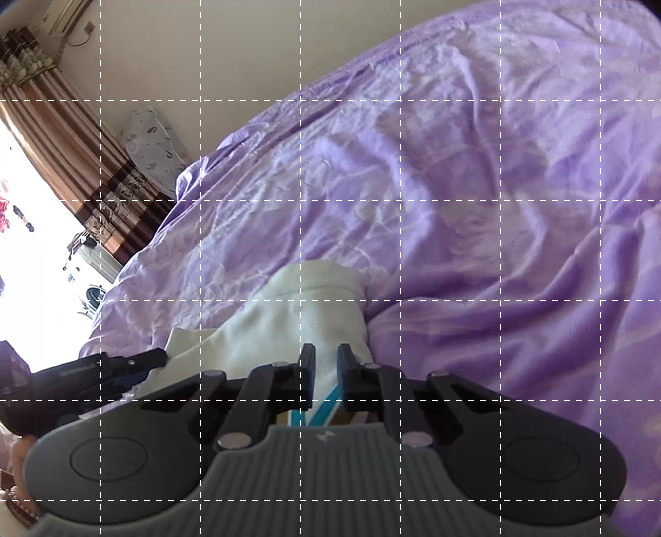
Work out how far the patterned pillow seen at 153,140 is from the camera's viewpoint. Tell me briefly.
Estimated at 161.7 centimetres.

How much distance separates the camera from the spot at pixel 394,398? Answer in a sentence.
It's about 7.4 centimetres away.

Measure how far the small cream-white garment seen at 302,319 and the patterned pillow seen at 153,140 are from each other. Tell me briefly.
Roughly 202.7 centimetres.

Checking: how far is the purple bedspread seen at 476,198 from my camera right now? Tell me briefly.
21.6 centimetres or so.

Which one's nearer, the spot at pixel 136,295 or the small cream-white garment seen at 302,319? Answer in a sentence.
The small cream-white garment seen at 302,319 is the nearer one.

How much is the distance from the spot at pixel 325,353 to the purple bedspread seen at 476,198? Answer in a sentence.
The distance is about 16.8 centimetres.

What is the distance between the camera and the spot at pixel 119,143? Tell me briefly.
About 155.8 centimetres from the camera.

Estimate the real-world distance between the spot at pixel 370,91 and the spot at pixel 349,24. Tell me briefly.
Close to 126.0 centimetres.

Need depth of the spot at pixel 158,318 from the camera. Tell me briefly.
Roughly 39.7 centimetres from the viewpoint.

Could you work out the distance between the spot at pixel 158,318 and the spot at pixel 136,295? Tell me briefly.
Best guess: 12.1 centimetres.

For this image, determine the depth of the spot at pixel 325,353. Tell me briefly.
14.6 centimetres.

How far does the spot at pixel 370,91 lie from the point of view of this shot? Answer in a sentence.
That's 52.6 centimetres.

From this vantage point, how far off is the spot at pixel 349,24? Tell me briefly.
Close to 127.0 centimetres.

